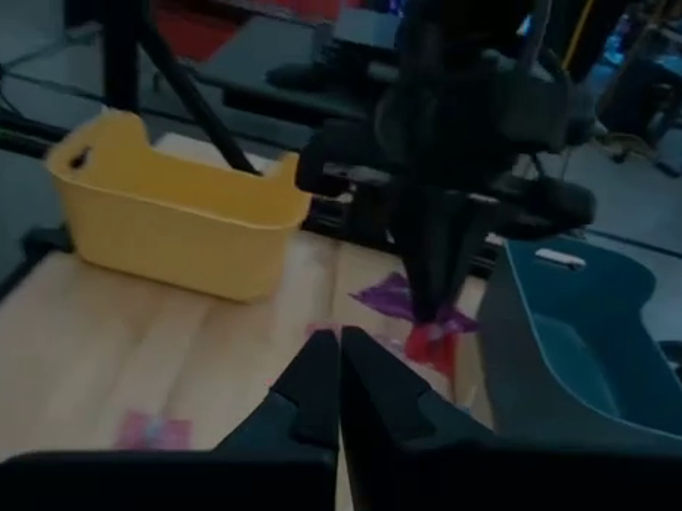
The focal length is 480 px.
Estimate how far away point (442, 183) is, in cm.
28.5
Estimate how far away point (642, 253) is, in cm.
263.9
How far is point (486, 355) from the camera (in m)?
0.535
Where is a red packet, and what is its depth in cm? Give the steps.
Position in the image: (149, 433)
Edge pixels: (119, 429), (190, 434)
Size in pixels = √((190 − 119)² + (434 − 429)²) = 71 px
Real size ≈ 5.9 cm
Distance = focal length × real size ÷ size in pixels = 480 × 5.9 ÷ 71 = 39.9 cm
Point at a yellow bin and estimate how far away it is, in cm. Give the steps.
Position in the image: (182, 222)
Edge pixels: (55, 175), (293, 234)
Size in pixels = √((293 − 55)² + (234 − 175)²) = 245 px
Real size ≈ 24.1 cm
Distance = focal length × real size ÷ size in pixels = 480 × 24.1 ÷ 245 = 47.2 cm
